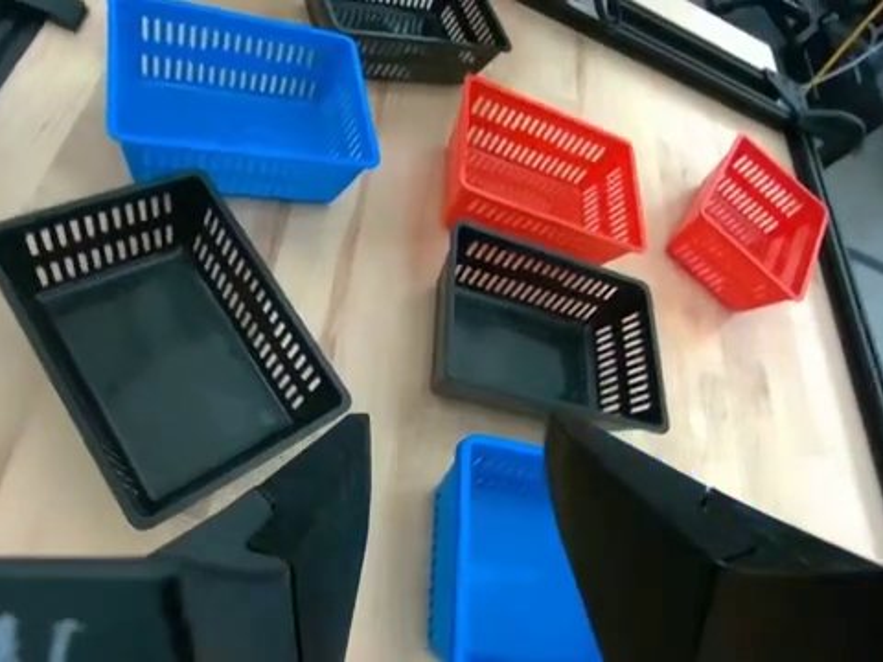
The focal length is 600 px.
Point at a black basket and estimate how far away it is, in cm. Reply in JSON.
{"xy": [186, 366], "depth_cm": 32.3}
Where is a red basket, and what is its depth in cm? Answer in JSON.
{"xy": [541, 182], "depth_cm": 49.6}
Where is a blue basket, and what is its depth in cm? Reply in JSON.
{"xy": [236, 85], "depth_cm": 41.0}
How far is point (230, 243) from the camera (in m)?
0.317
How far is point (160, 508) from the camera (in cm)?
25.0
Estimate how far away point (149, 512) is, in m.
0.250
